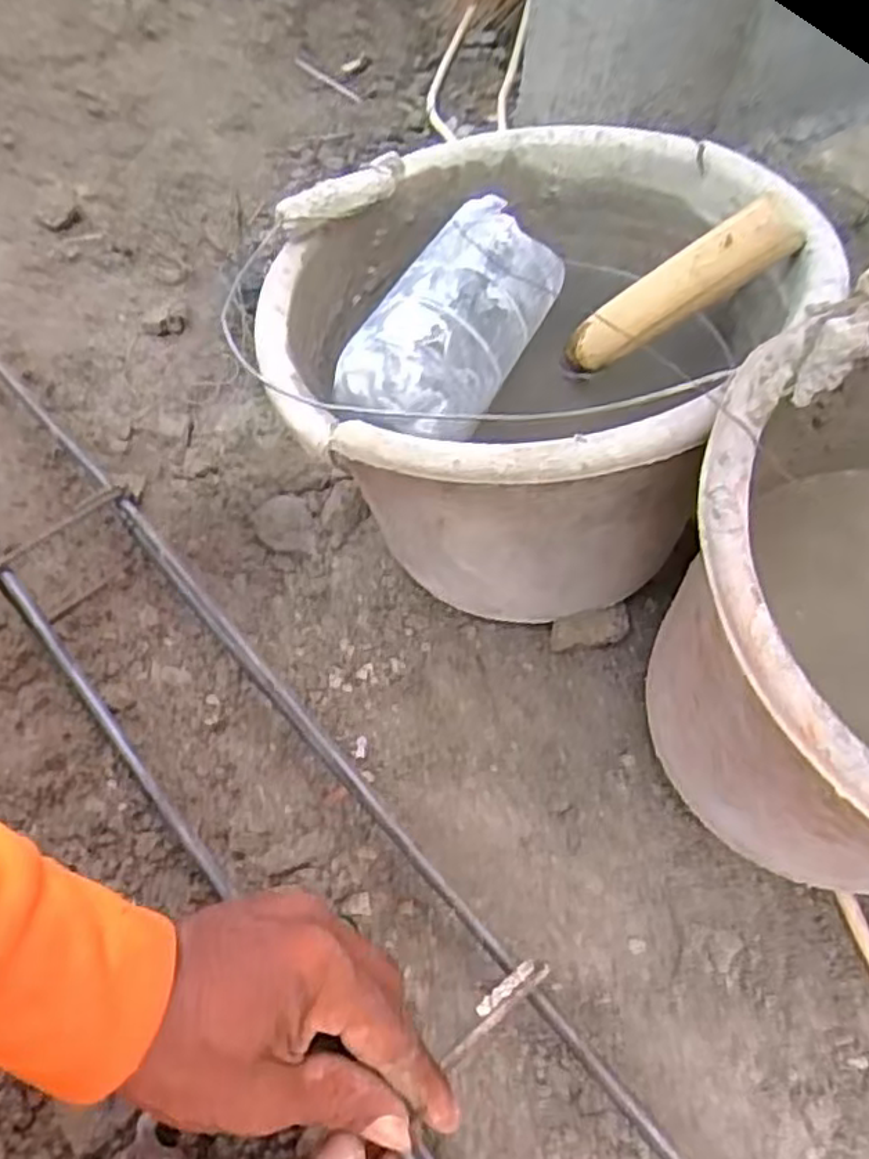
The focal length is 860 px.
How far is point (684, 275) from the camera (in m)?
0.454
